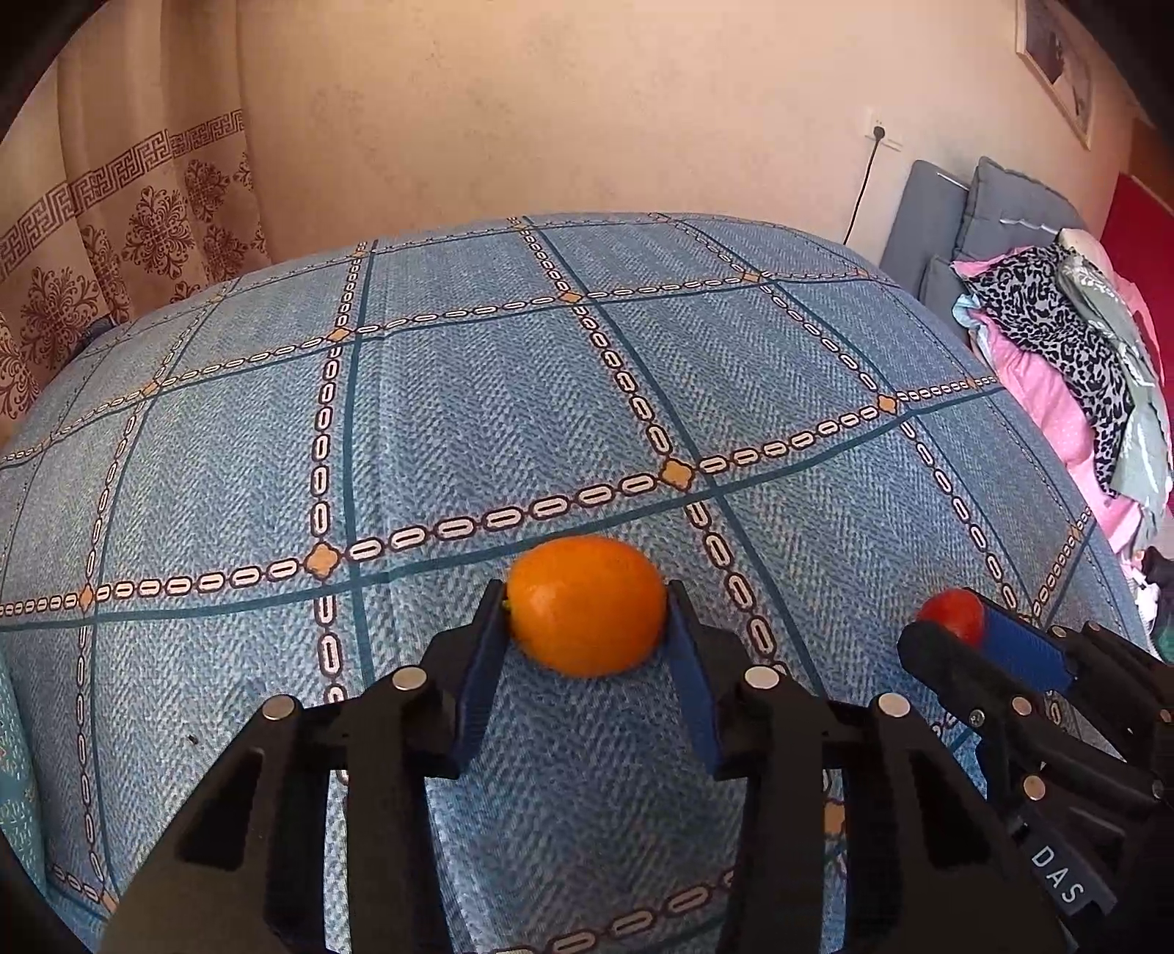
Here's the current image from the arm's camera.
Prompt: What's the orange seen at (x=585, y=597)'s width?
A: 0.02 metres
B: 0.04 metres
C: 0.01 metres
D: 0.08 metres
Response: B

Prompt: How much is the distance from the orange seen at (x=585, y=597) to the blue checked bedspread seen at (x=287, y=475)?
A: 0.06 metres
B: 0.12 metres
Response: B

Prompt: Tell me: the blue checked bedspread seen at (x=287, y=475) or the orange seen at (x=585, y=597), which is nearer the camera?
A: the blue checked bedspread
B: the orange
Response: B

